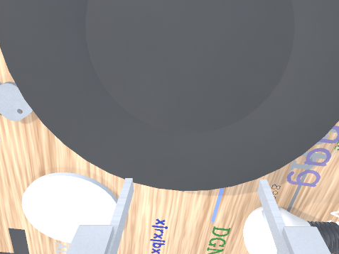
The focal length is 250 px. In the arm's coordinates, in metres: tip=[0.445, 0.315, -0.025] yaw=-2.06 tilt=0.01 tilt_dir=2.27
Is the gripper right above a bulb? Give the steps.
Bulb: at (265, 243)
Going straight down, the gripper lands at: (194, 127)
Offset right in the image ≈ 0.057 m
Offset up in the image ≈ -0.082 m
Image right, in the arm's axes = (cos(yaw), sin(yaw)) = (cos(-2.06), sin(-2.06)) = (-0.470, -0.883)
Image up, in the arm's axes = (-sin(yaw), cos(yaw)) = (0.883, -0.470)
Move = offset right × image right + offset up × image up = 0.057 × (-0.470, -0.883) + (-0.082) × (0.883, -0.470) = (-0.099, -0.012) m
Target = tip + move = (0.445, 0.315) + (-0.099, -0.012) = (0.346, 0.303) m
Length of the move = √((-0.099)² + (-0.012)²) = 0.100 m
Lined up (within 0.02 m)? 0.100 ≥ 0.02, so no
